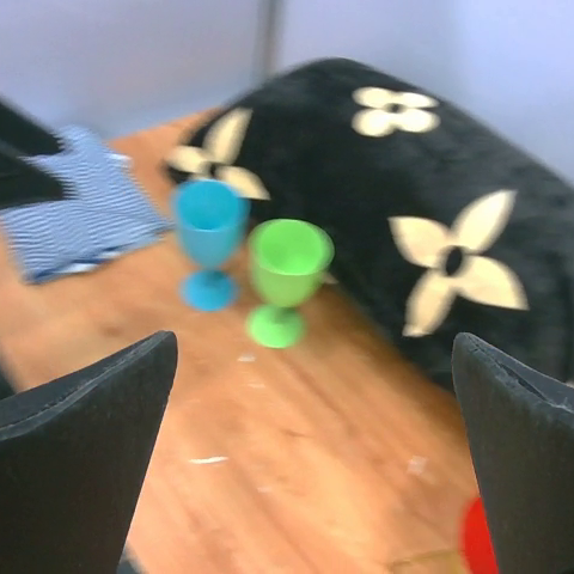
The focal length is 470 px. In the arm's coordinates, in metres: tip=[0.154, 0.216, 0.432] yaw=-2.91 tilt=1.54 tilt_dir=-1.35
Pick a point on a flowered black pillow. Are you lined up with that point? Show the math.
Flowered black pillow: at (459, 236)
Spot straight below the gripper: (239, 557)
Gap right in the image ≈ 0.190 m
Gap up in the image ≈ 0.277 m
Image right, in the arm's axes = (cos(yaw), sin(yaw)) = (cos(-2.91), sin(-2.91)) = (-0.973, -0.230)
Image up, in the arm's axes = (-sin(yaw), cos(yaw)) = (0.230, -0.973)
Move = gap right × image right + gap up × image up = 0.190 × (-0.973, -0.230) + 0.277 × (0.230, -0.973) = (-0.121, -0.313) m
Target = tip + move = (0.154, 0.216) + (-0.121, -0.313) = (0.033, -0.097) m
Distance to move = √((-0.121)² + (-0.313)²) = 0.336 m
Lined up (within 0.02 m)? 0.336 ≥ 0.02, so no
